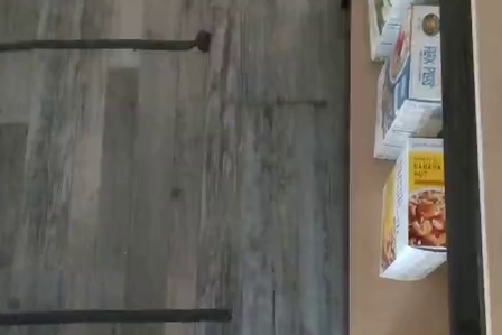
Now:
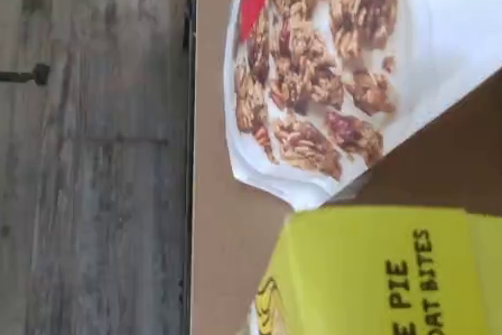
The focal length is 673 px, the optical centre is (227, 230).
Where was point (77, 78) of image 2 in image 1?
[238, 44]
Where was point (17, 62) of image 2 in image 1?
[180, 30]
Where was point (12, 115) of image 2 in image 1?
[178, 83]
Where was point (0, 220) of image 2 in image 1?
[171, 182]
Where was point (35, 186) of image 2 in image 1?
[201, 150]
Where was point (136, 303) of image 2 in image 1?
[299, 262]
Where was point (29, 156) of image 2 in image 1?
[195, 121]
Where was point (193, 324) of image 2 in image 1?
[489, 287]
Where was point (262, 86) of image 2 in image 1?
out of view
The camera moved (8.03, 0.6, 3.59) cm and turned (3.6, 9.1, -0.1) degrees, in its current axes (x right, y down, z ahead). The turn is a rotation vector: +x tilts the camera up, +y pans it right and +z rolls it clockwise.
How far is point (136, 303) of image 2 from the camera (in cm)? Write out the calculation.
In image 1: (299, 262)
Lens distortion: small
Corrected for the turn = (299, 262) rotated by (-3.6, -9.1, 0.1) degrees = (192, 304)
Disparity in x = 192 - 136 = 56 px
Pixels from centre = 192 - 227 = -35 px
Depth = (focal length * move right - pixels from centre * move ahead) / disparity = (673 * 8.03 - (-35) * 3.59) / 56 = (5404.19 - (-125.65)) / 56 = 5529.84 / 56 = 98.7 cm
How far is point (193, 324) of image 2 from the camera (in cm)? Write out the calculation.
In image 1: (489, 287)
Lens distortion: small
Corrected for the turn = (489, 287) rotated by (-3.6, -9.1, 0.1) degrees = (373, 327)
Disparity in x = 373 - 193 = 180 px
Pixels from centre = 373 - 227 = 146 px
Depth = (focal length * move right - pixels from centre * move ahead) / disparity = (673 * 8.03 - 146 * 3.59) / 180 = (5404.19 - 524.14) / 180 = 4880.05 / 180 = 27.1 cm
